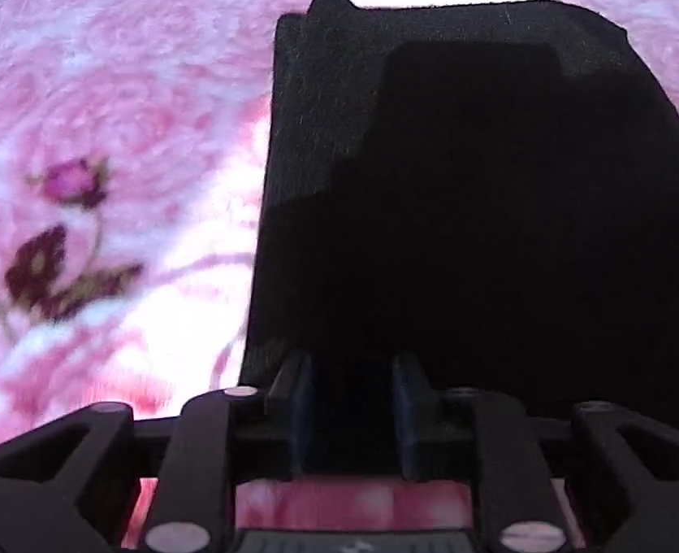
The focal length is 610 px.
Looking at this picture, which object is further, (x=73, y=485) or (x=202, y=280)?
(x=202, y=280)

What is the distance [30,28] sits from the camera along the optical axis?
40.0 cm

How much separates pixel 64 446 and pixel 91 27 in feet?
1.336

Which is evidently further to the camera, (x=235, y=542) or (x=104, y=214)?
(x=104, y=214)

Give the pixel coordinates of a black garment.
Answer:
(499,202)

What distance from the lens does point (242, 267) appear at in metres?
0.254

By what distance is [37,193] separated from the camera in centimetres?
28.1

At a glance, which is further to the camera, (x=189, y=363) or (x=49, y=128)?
(x=49, y=128)

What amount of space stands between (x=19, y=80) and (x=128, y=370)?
253mm

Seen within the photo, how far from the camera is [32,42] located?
38.7 centimetres

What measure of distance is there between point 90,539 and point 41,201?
0.257 m

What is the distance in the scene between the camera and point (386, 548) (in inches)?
2.46

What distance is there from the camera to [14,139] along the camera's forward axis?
31.1cm

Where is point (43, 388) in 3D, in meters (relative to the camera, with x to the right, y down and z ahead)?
(-0.114, 0.045, 0.211)

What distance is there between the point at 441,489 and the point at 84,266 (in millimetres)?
174

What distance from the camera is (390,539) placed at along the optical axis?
0.064 m

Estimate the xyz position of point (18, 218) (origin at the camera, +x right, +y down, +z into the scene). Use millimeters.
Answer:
(-159, -26, 269)

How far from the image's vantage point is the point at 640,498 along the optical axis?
2.58 inches
